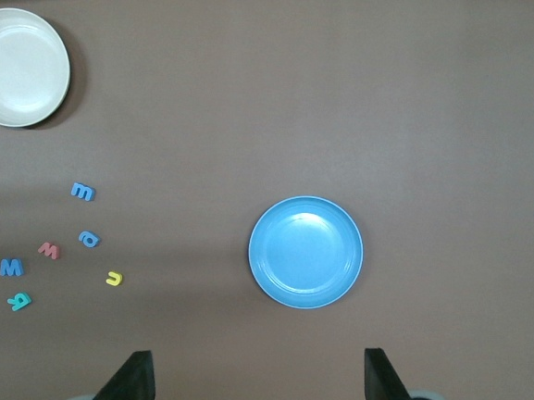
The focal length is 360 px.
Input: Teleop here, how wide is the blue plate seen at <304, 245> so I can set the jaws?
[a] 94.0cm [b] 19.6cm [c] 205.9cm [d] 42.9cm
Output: [b]
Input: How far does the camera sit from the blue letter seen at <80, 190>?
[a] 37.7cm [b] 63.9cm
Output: [b]
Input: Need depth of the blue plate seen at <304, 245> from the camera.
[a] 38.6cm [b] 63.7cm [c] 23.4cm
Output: [b]
